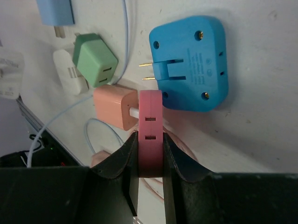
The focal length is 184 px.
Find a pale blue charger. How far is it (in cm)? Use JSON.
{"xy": [55, 10], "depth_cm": 20.5}
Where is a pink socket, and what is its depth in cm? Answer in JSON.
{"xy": [151, 117], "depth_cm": 13.2}
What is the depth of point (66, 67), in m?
0.256
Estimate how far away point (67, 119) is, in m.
0.375
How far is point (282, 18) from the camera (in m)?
0.096
